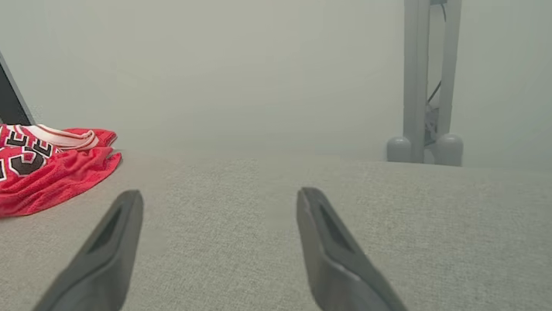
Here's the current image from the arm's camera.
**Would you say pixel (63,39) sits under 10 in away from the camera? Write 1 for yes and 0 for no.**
0

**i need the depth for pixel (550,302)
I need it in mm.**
about 241 mm

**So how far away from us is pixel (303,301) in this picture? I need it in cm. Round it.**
about 26 cm

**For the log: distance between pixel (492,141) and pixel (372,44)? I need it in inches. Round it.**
about 9 in

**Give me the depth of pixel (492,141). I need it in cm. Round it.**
about 66 cm

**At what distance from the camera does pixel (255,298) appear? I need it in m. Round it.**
about 0.26 m

